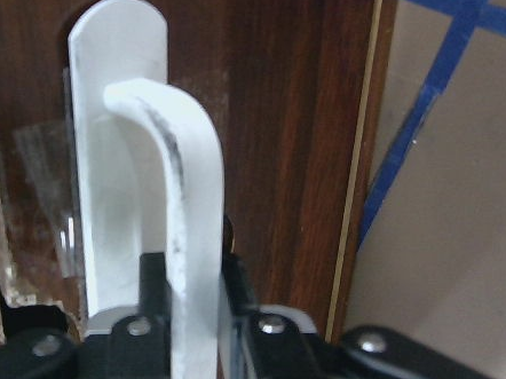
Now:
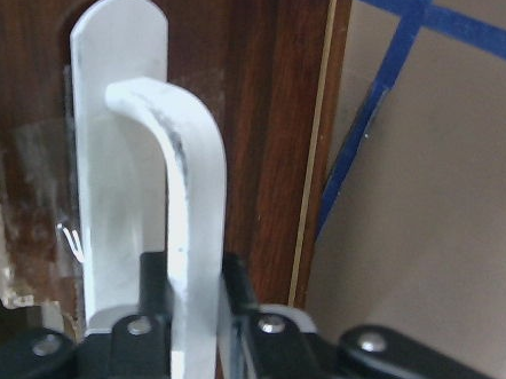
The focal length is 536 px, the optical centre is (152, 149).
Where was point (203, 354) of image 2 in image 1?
moved
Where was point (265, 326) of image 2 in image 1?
on the gripper
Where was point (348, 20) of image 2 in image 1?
[394, 21]
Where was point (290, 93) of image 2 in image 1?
[335, 99]
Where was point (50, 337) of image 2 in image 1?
on the gripper
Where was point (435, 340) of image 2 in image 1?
[490, 355]
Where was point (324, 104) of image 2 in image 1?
[368, 110]
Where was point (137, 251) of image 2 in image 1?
moved
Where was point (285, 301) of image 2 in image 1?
[327, 314]
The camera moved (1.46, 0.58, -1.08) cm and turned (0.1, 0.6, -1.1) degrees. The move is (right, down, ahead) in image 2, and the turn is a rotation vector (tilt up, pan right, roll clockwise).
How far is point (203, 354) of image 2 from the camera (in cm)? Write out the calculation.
Same point in image 1: it moved, so can't triangulate
Depth by eye: about 13.5 cm
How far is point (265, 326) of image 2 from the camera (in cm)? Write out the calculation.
Same point in image 1: it moves with the camera, so can't triangulate
Depth by eye: about 11.0 cm
